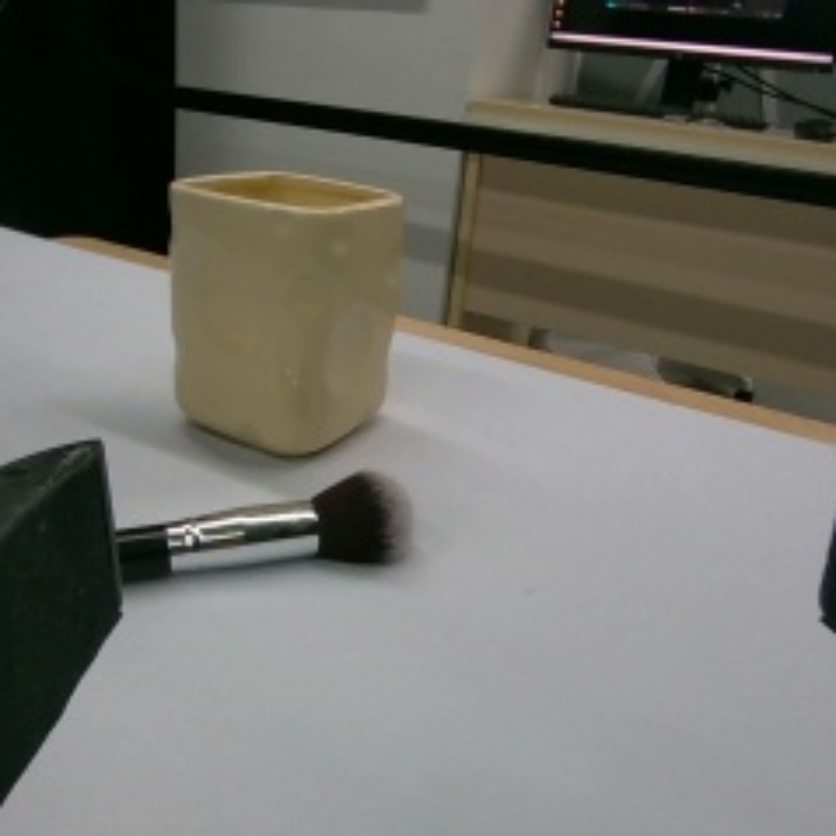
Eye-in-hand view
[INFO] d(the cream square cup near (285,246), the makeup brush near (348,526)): 11.0 cm
